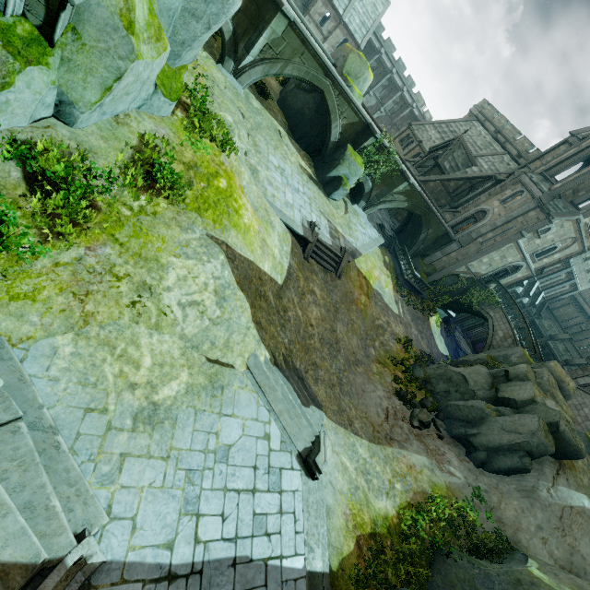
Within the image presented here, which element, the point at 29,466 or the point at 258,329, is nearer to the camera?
the point at 29,466

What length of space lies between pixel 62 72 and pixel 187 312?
6056 mm

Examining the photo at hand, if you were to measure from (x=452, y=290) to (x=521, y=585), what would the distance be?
25.9 meters

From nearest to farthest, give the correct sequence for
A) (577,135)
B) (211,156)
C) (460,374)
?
1. (211,156)
2. (460,374)
3. (577,135)

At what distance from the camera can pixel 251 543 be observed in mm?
6977

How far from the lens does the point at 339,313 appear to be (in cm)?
1741

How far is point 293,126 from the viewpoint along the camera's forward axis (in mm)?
22703

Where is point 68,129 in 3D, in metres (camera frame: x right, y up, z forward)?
(-5.59, 4.09, 7.29)

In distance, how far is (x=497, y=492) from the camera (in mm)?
13867

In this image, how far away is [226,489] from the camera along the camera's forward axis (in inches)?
280

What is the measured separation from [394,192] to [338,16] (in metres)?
32.7

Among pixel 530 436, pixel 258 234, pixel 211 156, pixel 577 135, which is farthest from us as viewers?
pixel 577 135

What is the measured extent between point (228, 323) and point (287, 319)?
14.6 feet

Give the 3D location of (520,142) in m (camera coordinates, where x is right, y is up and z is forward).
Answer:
(26.67, 18.05, 34.91)

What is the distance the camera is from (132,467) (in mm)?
5953

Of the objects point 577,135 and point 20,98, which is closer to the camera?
point 20,98

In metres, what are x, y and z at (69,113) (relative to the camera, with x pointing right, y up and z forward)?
(-5.38, 4.33, 7.05)

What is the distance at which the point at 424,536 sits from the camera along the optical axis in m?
11.3

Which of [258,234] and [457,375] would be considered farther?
[457,375]

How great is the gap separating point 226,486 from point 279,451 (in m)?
2.01

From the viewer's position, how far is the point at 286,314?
13328mm

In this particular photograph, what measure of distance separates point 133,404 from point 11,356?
7.66 feet

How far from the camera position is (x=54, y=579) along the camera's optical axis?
4305 mm
